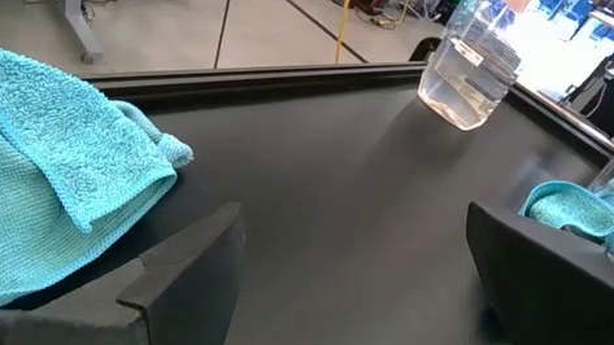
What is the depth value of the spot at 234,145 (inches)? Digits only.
13.4

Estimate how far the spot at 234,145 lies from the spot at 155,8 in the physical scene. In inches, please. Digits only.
92.2

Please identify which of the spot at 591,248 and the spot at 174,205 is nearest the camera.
spot at 591,248

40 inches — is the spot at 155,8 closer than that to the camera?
No

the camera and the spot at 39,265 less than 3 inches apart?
No

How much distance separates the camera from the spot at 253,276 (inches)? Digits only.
10.0

